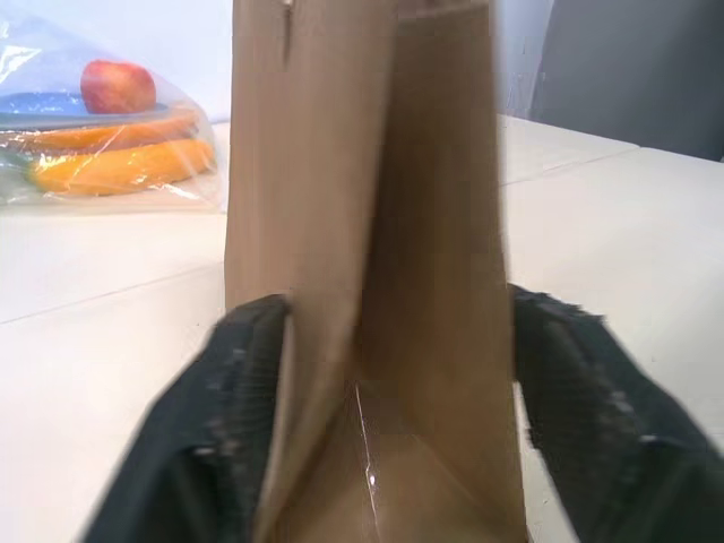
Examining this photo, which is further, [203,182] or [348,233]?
[203,182]

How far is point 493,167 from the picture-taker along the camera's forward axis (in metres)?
0.07

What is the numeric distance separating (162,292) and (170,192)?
149 mm

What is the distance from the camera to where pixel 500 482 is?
96mm

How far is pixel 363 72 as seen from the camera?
7.0 cm

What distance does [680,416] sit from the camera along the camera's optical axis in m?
0.07

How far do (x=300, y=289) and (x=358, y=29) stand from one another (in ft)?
0.16

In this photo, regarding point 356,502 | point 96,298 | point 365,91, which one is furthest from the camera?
point 96,298

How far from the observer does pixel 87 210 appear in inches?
14.05

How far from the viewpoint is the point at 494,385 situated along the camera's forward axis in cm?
8.7

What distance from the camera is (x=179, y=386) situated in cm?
6.7

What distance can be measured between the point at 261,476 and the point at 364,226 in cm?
4.5

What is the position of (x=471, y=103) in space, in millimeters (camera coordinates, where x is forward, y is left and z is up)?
(70, -17, 26)

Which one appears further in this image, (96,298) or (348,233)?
(96,298)

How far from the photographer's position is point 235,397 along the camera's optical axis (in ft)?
0.22

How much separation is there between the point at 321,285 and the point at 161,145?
365 millimetres

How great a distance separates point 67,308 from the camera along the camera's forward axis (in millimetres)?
260

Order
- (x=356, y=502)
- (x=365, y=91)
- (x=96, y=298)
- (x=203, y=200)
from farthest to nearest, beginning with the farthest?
(x=203, y=200) → (x=96, y=298) → (x=356, y=502) → (x=365, y=91)

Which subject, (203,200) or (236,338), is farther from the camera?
(203,200)

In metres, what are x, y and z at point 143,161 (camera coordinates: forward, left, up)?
(0.386, 0.194, 0.092)

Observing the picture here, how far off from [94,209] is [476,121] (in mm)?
374

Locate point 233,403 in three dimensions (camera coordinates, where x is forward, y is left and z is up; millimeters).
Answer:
(66, 19, -20)
